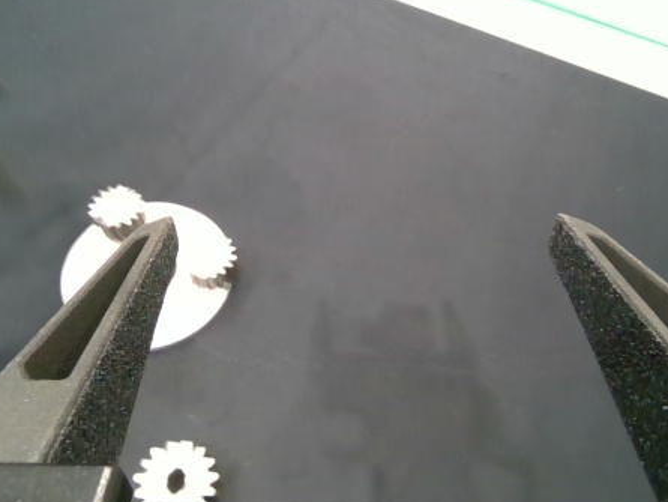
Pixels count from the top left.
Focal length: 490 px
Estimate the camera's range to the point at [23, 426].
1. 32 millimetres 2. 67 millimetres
2
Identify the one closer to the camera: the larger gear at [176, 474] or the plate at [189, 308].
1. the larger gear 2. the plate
1
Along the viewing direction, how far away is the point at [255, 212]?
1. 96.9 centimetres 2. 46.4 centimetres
2
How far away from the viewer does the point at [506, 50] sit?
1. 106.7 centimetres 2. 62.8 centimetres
2
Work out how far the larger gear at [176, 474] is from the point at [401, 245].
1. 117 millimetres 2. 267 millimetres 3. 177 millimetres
2
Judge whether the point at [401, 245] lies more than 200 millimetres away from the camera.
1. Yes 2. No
1
